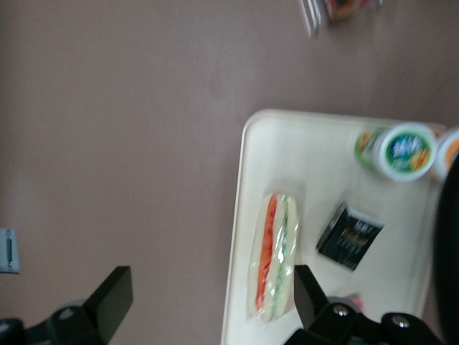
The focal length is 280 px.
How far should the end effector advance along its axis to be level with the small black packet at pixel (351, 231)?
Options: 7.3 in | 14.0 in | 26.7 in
7.3 in
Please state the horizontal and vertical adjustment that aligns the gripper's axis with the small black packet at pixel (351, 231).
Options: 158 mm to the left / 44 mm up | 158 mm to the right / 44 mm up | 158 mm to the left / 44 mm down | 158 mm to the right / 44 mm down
158 mm to the right / 44 mm down
